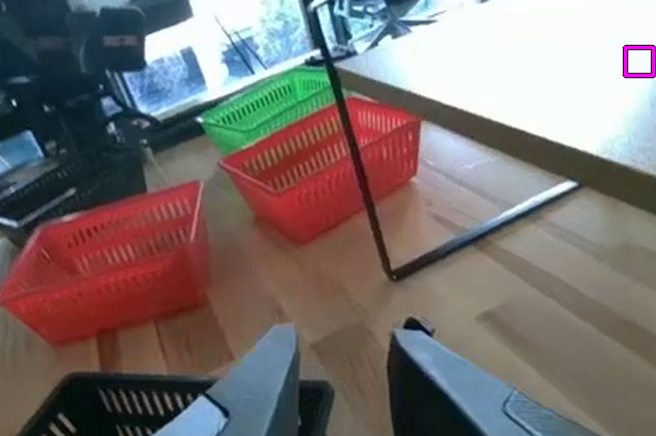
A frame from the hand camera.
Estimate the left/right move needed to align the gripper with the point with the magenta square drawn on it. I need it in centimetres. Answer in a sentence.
Compared with the fingertips, the point with the magenta square drawn on it sits off to the side by 11.9 cm to the right.
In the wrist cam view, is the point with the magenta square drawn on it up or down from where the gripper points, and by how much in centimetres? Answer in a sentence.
The TCP, moving up or down in the tool frame to center on the point with the magenta square drawn on it, needs to go 5.0 cm up.
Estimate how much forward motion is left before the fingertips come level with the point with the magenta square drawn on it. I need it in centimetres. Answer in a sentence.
Along where the gripper points, the separation between its tips and the point with the magenta square drawn on it is 12.2 cm.
